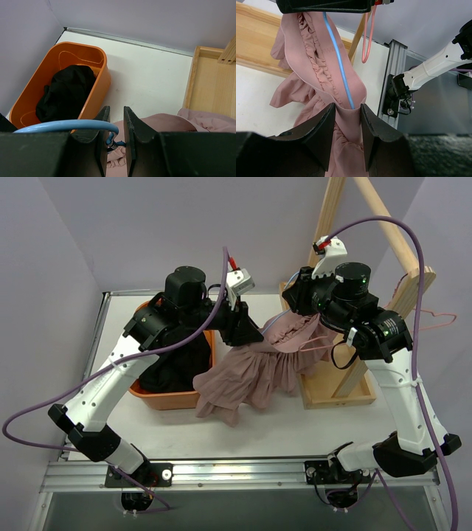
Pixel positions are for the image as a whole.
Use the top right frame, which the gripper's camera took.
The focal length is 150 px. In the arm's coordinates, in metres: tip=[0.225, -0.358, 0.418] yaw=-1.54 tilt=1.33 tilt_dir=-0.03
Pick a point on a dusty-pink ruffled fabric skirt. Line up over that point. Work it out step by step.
Dusty-pink ruffled fabric skirt: at (315, 55)
Where the gripper would land: (323, 141)
Error right in the image ~ -0.046 m
Error up in the image ~ 0.109 m
Image right, in the arm's axes = (cos(yaw), sin(yaw)) = (cos(-1.54), sin(-1.54)) = (0.031, -1.000)
Image up, in the arm's axes = (-sin(yaw), cos(yaw)) = (1.000, 0.031)
Move = error right * image right + error up * image up = -0.046 * (0.031, -1.000) + 0.109 * (1.000, 0.031) = (0.108, 0.049) m
Target = tip + move = (0.225, -0.358) + (0.108, 0.049) = (0.333, -0.309) m
Length of the move = sqrt(0.108**2 + 0.049**2) = 0.119 m
Lined up before moving (within 0.02 m)? 0.119 >= 0.02, so no
